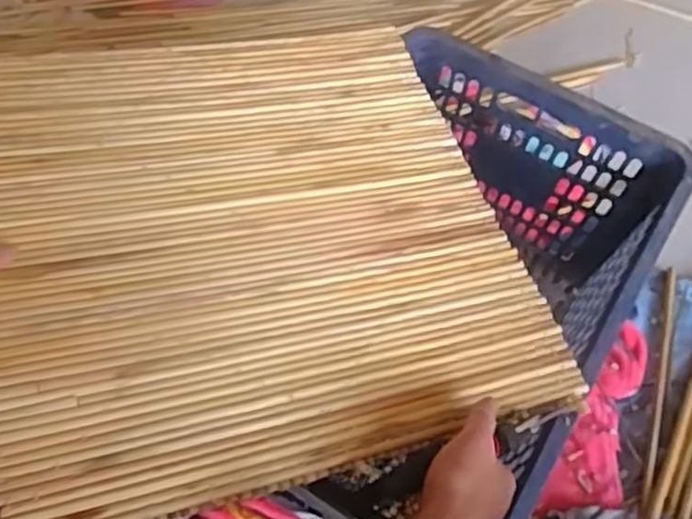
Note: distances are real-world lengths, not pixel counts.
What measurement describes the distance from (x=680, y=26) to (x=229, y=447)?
3.725 ft

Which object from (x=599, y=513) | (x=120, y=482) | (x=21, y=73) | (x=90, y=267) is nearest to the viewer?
(x=120, y=482)

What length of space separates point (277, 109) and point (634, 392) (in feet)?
1.919

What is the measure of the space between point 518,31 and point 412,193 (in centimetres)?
68.8

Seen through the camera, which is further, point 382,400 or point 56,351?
point 382,400

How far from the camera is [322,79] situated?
2.342 feet

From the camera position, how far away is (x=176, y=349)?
1.672 feet

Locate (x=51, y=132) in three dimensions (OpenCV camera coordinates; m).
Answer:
(-0.252, -0.107, 0.588)

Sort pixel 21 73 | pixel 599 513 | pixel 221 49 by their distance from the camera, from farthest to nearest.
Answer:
pixel 599 513 > pixel 221 49 > pixel 21 73

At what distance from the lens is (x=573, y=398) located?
592mm

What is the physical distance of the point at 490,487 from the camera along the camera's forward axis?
18.10 inches

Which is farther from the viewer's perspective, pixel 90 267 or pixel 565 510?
pixel 565 510

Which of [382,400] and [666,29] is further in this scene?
[666,29]

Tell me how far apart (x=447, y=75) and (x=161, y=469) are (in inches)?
22.80

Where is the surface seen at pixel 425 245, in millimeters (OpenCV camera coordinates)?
(69, -12, 636)

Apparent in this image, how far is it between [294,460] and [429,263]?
0.223 metres

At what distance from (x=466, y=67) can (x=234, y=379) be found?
19.00 inches

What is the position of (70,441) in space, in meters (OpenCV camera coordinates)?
(-0.183, 0.121, 0.447)

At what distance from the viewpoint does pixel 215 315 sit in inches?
21.12

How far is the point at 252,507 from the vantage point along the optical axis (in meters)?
0.798

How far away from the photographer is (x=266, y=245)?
1.927 ft

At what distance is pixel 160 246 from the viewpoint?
0.558 meters

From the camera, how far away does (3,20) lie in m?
1.135
